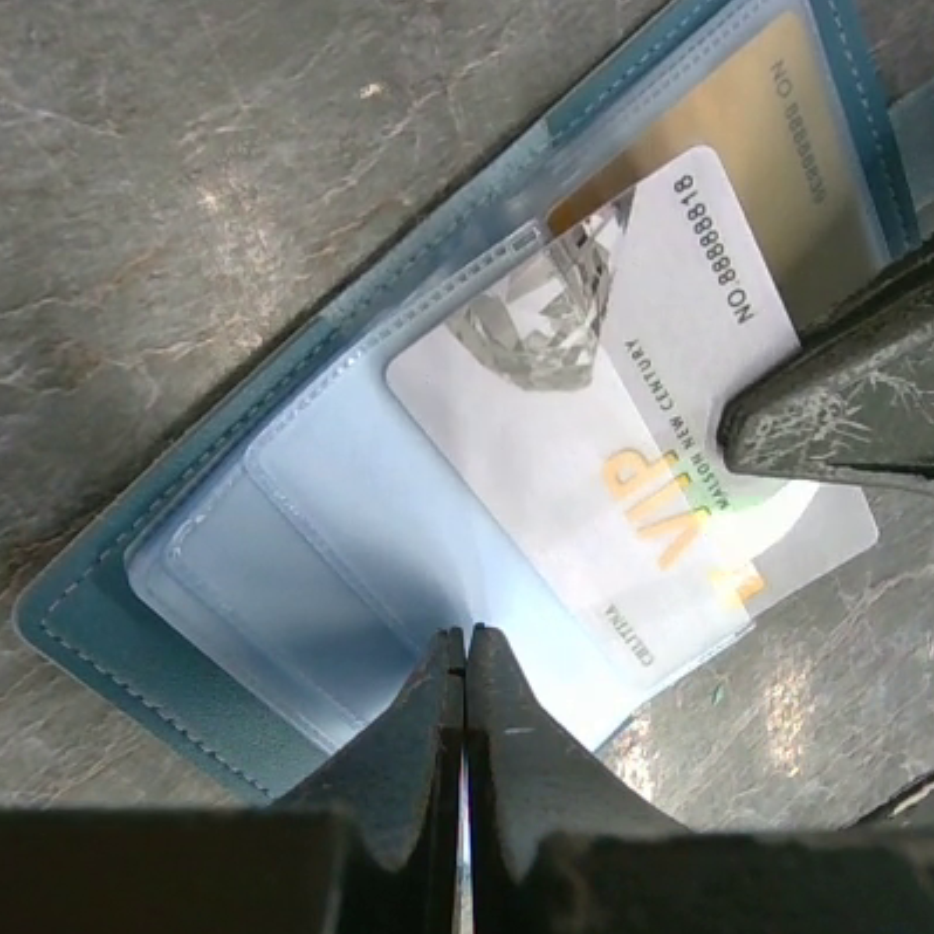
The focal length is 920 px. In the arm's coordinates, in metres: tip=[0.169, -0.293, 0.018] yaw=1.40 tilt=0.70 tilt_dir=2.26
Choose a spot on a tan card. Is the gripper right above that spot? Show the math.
Tan card: at (761, 111)
Spot straight below the gripper: (435, 632)
Offset right in the image ~ 0.055 m
Offset up in the image ~ 0.083 m
Image right, in the arm's axes = (cos(yaw), sin(yaw)) = (cos(1.40), sin(1.40)) = (0.170, 0.985)
Image up, in the arm's axes = (-sin(yaw), cos(yaw)) = (-0.985, 0.170)
Move = offset right * image right + offset up * image up = 0.055 * (0.170, 0.985) + 0.083 * (-0.985, 0.170) = (-0.072, 0.068) m
Goal = tip + move = (0.169, -0.293) + (-0.072, 0.068) = (0.097, -0.225) m
Length of the move = sqrt((-0.072)**2 + 0.068**2) = 0.099 m
Lined up (within 0.02 m)? 0.099 >= 0.02, so no
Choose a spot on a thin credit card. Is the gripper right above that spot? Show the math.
Thin credit card: at (569, 392)
Spot straight below the gripper: (435, 632)
Offset right in the image ~ 0.016 m
Offset up in the image ~ 0.042 m
Image right, in the arm's axes = (cos(yaw), sin(yaw)) = (cos(1.40), sin(1.40)) = (0.170, 0.985)
Image up, in the arm's axes = (-sin(yaw), cos(yaw)) = (-0.985, 0.170)
Move = offset right * image right + offset up * image up = 0.016 * (0.170, 0.985) + 0.042 * (-0.985, 0.170) = (-0.039, 0.023) m
Goal = tip + move = (0.169, -0.293) + (-0.039, 0.023) = (0.130, -0.270) m
Length of the move = sqrt((-0.039)**2 + 0.023**2) = 0.045 m
Lined up (within 0.02 m)? 0.045 >= 0.02, so no
